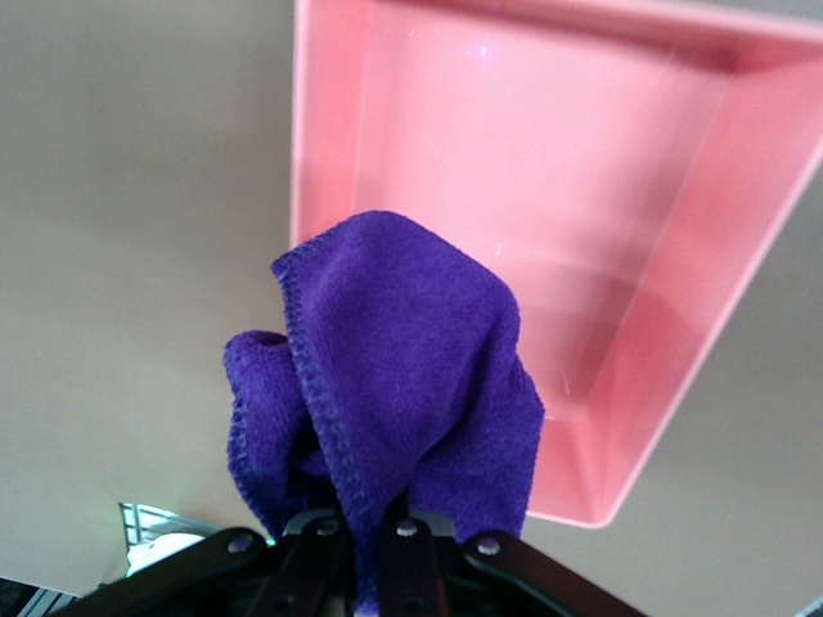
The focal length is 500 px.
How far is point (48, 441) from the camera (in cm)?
56.0
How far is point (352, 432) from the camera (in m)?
0.124
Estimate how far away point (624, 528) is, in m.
0.510
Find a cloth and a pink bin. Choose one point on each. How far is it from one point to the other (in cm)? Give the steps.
Cloth: pixel (395, 388), depth ≈ 14.1 cm
Pink bin: pixel (615, 153), depth ≈ 32.4 cm
Offset in the image plane ≈ 18.5 cm
Depth offset = 32.4 − 14.1 = 18.3 cm
Straight-line distance = √(offset in the image plane² + depth offset²) = √(18.5² + 18.3²) = 26.0 cm
